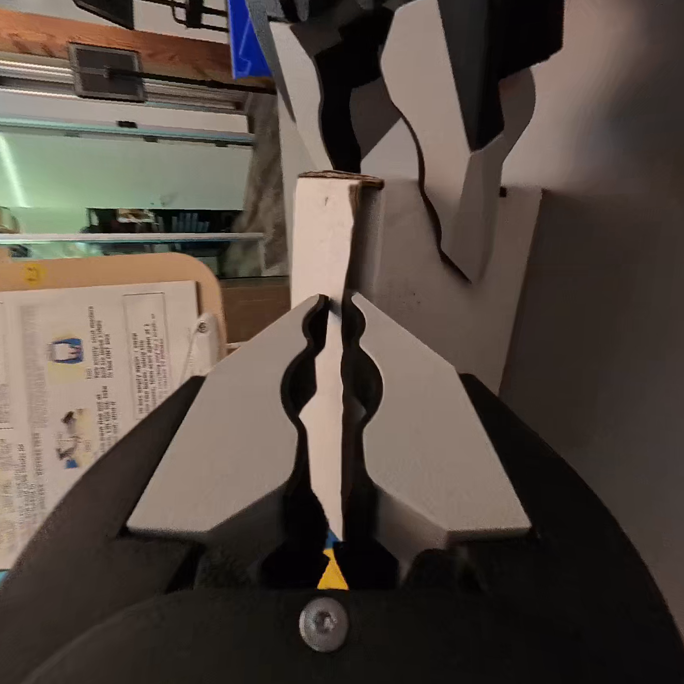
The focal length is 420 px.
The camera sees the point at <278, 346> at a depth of 0.11 m.
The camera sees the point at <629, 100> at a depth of 0.16 m.
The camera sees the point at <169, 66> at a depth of 2.50 m.
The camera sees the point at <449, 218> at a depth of 0.14 m.
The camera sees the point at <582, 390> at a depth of 0.19 m.
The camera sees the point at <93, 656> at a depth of 0.05 m.
